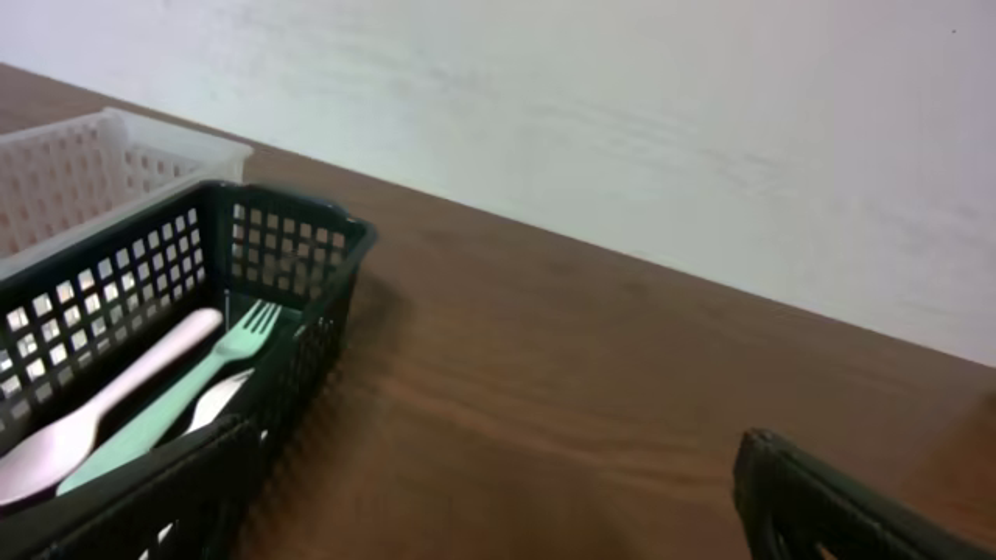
Q1. Find a black basket. Give the pixel, then the depth in millimetres.
A1. (296, 248), 348 millimetres

